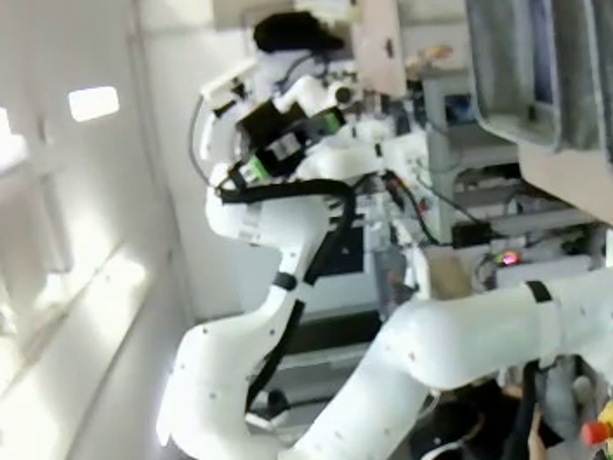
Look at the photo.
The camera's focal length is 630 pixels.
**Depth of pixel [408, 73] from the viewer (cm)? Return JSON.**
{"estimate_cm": 241}

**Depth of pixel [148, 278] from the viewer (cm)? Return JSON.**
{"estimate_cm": 475}

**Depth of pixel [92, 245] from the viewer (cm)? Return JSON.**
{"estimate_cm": 378}

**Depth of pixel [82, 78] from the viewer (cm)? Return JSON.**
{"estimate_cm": 409}

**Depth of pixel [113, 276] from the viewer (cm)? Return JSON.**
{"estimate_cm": 400}

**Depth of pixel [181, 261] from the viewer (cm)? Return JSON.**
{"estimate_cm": 577}

